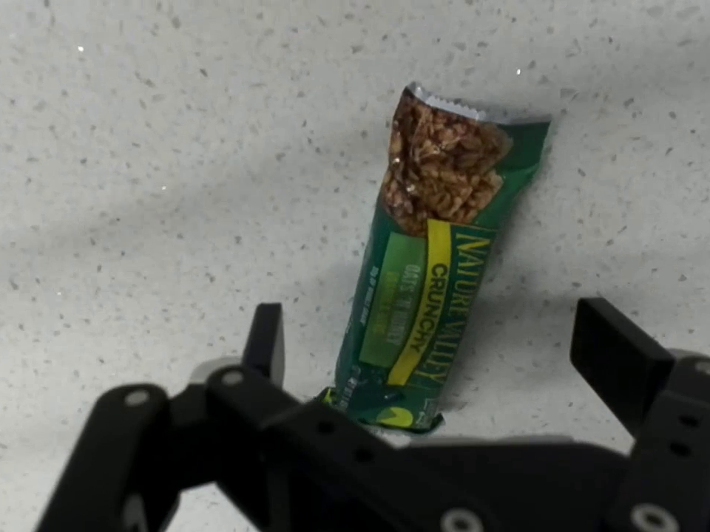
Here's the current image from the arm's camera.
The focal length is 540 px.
What depth would a depth sensor at the camera report for the counter at (x=70, y=221) (cm)? -> About 20.0 centimeters.
Does pixel (x=120, y=424) or pixel (x=317, y=128) sit farther from the camera? -> Pixel (x=317, y=128).
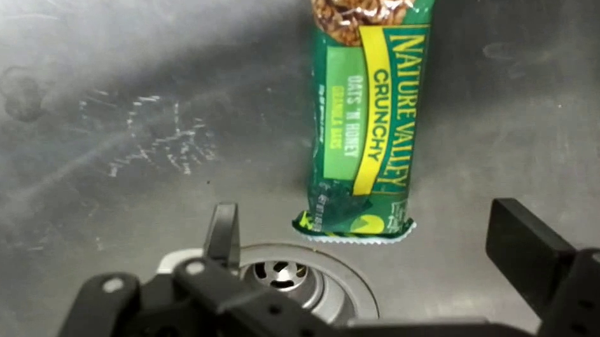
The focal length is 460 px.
What depth would a depth sensor at the camera report for the packet at (x=366, y=109) (cm)? -> About 17.4 centimeters.
Does pixel (x=380, y=27) or pixel (x=471, y=248) sit farther from the camera? -> Pixel (x=471, y=248).
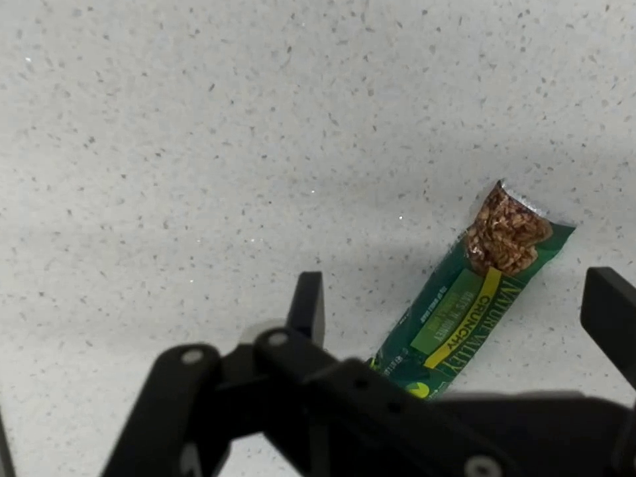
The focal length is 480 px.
What depth would a depth sensor at the camera report for the packet at (x=463, y=311) (cm)? -> About 24.3 centimeters.
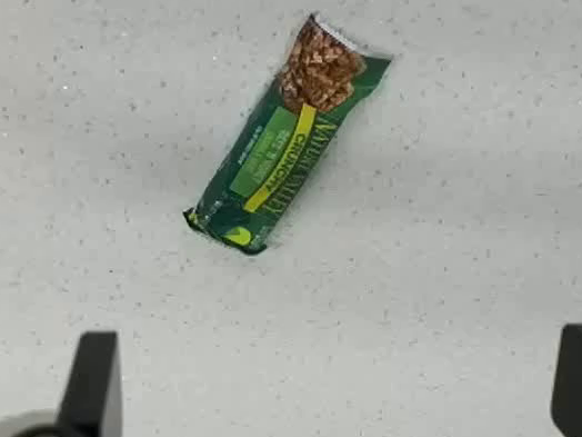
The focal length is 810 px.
What depth would a depth sensor at the camera report for pixel (x=534, y=320) (cm)? -> About 54.0 centimeters.
